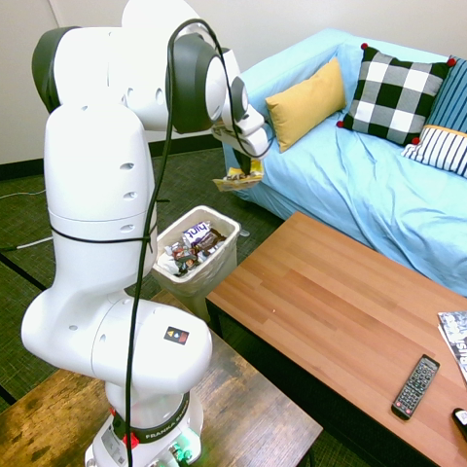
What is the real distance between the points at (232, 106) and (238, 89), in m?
0.039
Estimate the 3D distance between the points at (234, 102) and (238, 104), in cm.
1.0
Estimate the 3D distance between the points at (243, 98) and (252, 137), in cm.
12.3
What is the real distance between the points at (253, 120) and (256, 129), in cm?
2.3
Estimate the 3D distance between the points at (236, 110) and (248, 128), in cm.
10.1
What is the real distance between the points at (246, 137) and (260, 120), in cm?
5.2
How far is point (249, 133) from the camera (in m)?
0.897
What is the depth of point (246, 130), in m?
0.886
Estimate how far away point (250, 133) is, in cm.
90.1
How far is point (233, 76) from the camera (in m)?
0.813
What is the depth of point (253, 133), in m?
0.907
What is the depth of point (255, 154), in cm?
93.8
